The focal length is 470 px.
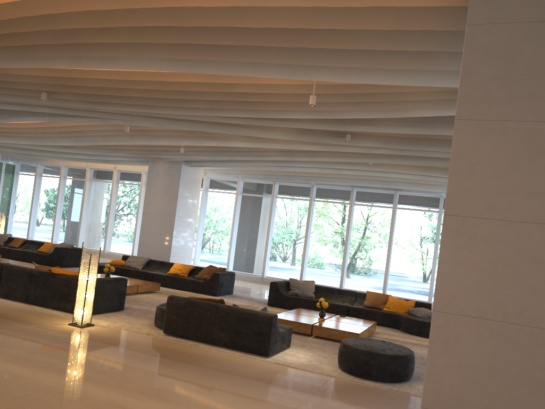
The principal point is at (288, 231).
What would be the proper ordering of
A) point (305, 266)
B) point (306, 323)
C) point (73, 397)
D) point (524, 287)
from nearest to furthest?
point (524, 287)
point (73, 397)
point (306, 323)
point (305, 266)

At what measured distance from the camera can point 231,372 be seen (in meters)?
5.41

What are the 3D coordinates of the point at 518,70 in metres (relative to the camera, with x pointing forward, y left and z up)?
(2.96, -1.44, 1.01)

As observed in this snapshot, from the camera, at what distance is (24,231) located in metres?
20.4

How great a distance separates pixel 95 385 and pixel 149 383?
51 cm

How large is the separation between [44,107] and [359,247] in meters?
9.71

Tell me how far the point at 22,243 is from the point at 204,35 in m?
11.9

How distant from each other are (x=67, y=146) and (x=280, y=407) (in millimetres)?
13362

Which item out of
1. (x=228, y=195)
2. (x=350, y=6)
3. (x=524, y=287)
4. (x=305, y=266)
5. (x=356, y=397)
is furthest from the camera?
(x=228, y=195)

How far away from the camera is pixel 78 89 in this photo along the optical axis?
819 cm

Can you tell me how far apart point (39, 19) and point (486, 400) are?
6275 mm

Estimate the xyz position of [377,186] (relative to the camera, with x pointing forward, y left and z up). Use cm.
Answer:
(1425, -268, 138)

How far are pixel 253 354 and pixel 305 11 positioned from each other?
4.19 metres

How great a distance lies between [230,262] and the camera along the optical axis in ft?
54.7

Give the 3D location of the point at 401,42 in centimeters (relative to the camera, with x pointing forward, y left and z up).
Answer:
(486, -116, 195)

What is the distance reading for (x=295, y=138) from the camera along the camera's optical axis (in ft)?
29.7

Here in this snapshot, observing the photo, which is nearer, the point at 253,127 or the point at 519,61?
the point at 519,61

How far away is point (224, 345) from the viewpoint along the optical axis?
252 inches

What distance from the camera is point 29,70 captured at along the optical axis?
317 inches

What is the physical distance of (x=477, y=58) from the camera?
305 cm

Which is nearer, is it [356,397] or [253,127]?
[356,397]

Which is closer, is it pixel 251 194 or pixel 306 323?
pixel 306 323

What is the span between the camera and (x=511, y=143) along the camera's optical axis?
2945mm
